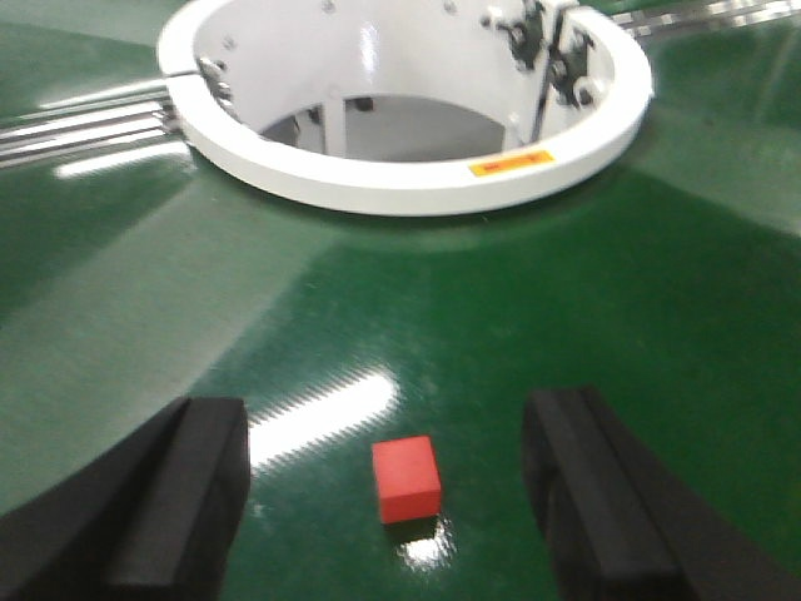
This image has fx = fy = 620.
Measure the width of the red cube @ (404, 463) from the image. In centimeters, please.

~3.6 centimeters

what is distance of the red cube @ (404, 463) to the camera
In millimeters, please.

~367 millimeters

